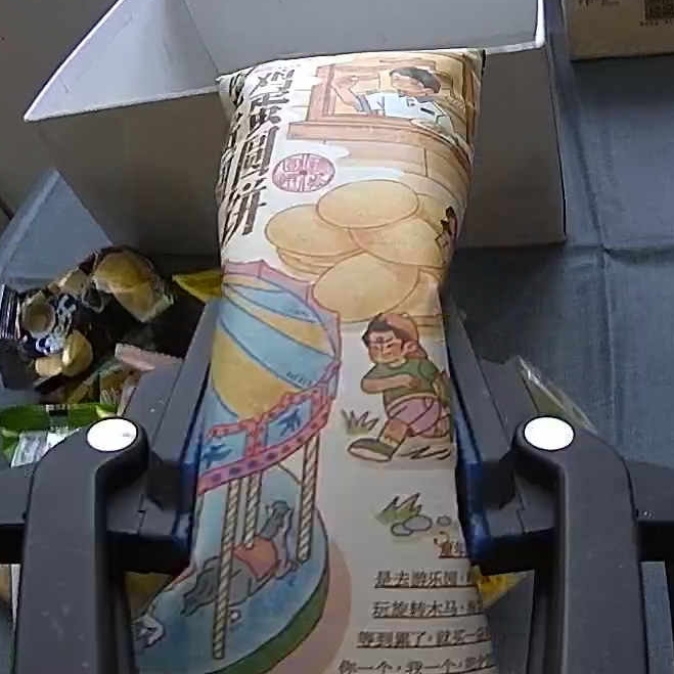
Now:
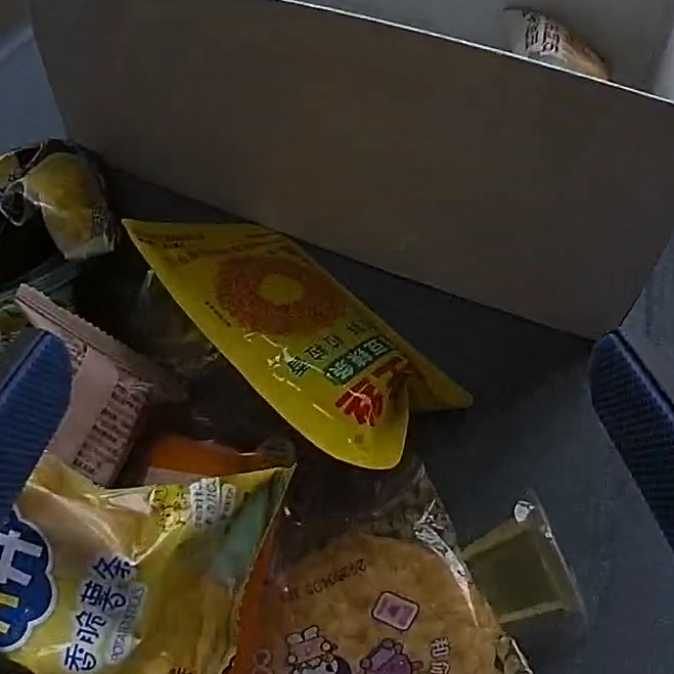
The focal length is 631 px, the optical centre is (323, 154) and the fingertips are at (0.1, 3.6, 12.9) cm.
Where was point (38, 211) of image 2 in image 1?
[111, 296]
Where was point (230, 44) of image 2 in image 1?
[207, 129]
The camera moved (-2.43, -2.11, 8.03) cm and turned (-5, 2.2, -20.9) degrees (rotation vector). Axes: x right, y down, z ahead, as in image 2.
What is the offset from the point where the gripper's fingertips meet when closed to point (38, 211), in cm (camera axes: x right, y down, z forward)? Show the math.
In image 1: (111, 296)
Lens distortion: significant, but it mostly cancels in the depth
With the camera's turn undone = (111, 296) rotated by (5, -2.2, 20.9) degrees = (59, 153)
Disparity in y = 153 - 211 = -58 px
Pixels from centre = 153 - 154 = -1 px
Depth = (focal length * move down - pixels from centre * move ahead) / disparity = (631 * (-2.11) - (-1) * 8.03) / (-58) = (-1331.41 - (-8.03)) / (-58) = -1323.38 / (-58) = 22.8 cm
Right of the camera ≈ -11.1 cm
Down from the camera ≈ 2.2 cm
Offset = (right, down, depth) - fingertips = (-11.1, 2.2, 22.8) - (0.1, 3.6, 12.9) = (-11.2, -1.4, 9.9) cm
Between the fingers? no
